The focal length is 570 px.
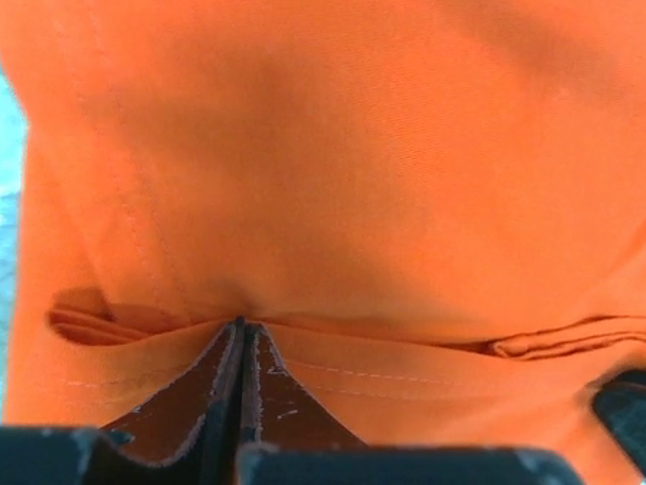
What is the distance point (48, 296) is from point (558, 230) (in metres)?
0.13

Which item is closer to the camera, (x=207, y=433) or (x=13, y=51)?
(x=207, y=433)

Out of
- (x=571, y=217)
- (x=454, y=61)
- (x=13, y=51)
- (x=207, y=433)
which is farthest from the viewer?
(x=571, y=217)

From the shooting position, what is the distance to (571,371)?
0.18 m

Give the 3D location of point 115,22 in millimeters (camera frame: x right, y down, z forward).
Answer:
(-40, -42, 107)

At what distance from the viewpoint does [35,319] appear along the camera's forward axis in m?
0.13

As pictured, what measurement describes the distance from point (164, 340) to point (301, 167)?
52mm

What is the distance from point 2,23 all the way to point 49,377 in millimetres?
79

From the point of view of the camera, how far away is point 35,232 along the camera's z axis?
0.400 ft

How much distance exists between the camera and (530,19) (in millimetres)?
131

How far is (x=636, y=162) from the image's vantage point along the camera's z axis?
0.516 feet

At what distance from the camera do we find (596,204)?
158 millimetres

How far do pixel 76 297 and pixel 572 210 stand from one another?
129mm

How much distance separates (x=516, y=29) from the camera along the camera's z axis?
13.2cm

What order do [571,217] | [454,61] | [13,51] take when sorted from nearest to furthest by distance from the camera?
[13,51] < [454,61] < [571,217]

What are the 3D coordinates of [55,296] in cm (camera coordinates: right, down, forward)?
(-6.2, 1.2, 12.7)

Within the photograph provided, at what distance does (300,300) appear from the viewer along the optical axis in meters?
0.14

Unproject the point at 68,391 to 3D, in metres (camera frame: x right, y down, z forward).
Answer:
(-0.062, 0.037, 0.132)

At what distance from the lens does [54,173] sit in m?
0.12

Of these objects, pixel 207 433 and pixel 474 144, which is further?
pixel 474 144

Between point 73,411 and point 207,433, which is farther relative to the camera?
point 73,411

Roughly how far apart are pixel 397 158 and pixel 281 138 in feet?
0.09

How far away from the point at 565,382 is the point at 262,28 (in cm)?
14.6
